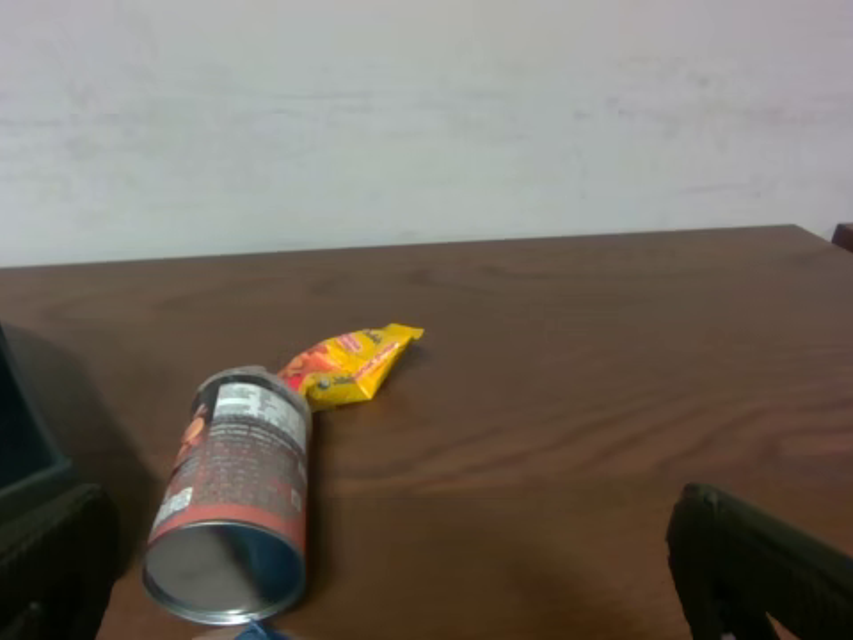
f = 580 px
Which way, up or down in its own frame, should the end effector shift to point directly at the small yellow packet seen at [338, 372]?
down

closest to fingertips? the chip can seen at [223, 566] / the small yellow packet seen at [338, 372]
chip can

